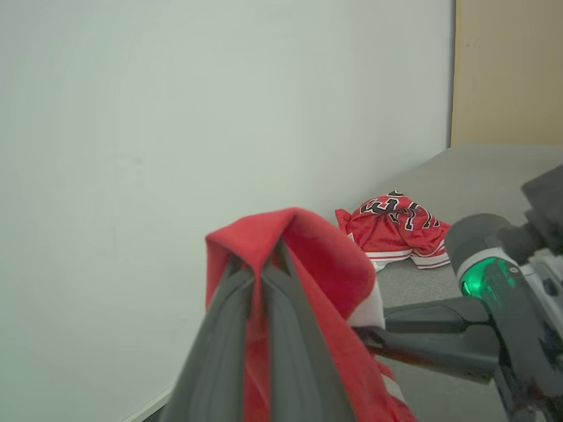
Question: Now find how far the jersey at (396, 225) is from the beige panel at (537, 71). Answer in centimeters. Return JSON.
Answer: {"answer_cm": 99}

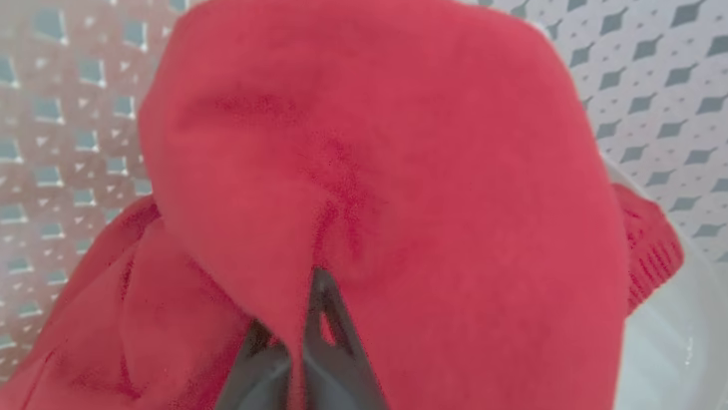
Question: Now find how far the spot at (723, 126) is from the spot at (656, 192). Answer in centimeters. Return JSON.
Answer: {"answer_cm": 3}

